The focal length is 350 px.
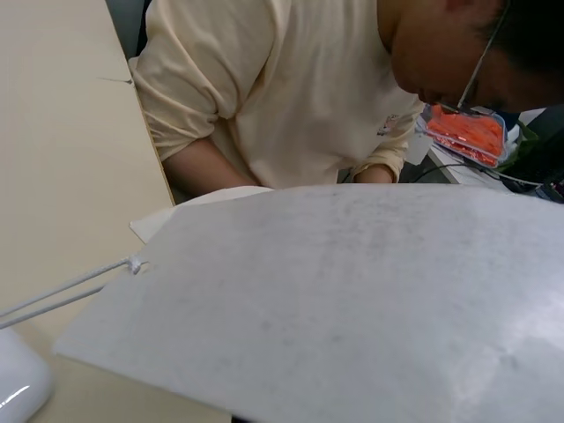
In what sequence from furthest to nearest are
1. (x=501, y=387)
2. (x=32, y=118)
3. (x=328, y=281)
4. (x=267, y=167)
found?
(x=267, y=167)
(x=32, y=118)
(x=328, y=281)
(x=501, y=387)

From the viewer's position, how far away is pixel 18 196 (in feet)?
0.809

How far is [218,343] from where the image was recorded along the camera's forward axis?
0.407 feet

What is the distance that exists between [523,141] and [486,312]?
141.3cm

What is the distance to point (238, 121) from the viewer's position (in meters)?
0.480

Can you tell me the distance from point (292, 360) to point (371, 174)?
2.211 ft

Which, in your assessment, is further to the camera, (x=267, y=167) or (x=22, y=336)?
(x=267, y=167)

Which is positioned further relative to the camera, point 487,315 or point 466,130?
point 466,130

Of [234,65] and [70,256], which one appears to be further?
[234,65]

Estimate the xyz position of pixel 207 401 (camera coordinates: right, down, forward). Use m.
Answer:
(-0.022, 0.061, 0.112)

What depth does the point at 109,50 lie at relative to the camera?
42.3cm

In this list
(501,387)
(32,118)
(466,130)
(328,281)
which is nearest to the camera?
(501,387)

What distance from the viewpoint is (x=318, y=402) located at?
3.61 inches

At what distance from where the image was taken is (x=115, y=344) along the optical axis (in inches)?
5.37

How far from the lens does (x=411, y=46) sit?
387 millimetres

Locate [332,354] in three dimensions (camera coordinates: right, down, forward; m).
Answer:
(0.017, 0.044, 0.106)

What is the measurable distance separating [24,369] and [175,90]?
1.060 feet

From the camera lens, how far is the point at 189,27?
383 millimetres

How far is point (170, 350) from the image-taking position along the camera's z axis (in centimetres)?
12.4

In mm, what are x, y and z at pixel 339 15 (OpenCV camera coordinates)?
(72, -228, 399)

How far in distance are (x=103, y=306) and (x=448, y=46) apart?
38.8cm

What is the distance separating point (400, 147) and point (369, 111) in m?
0.266

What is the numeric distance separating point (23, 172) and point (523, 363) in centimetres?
31.5
